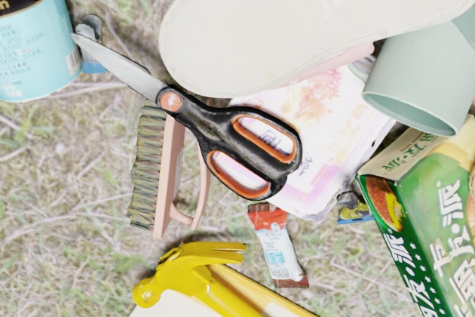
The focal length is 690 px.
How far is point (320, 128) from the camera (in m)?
0.617
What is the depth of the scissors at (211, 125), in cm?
60.9
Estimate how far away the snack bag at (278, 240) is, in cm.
72.5
